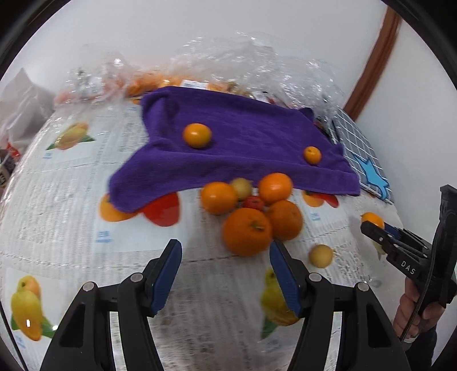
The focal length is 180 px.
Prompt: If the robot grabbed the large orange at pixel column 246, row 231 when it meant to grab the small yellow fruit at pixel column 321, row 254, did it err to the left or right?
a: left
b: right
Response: a

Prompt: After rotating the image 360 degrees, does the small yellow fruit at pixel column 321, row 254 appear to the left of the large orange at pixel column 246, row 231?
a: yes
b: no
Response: b

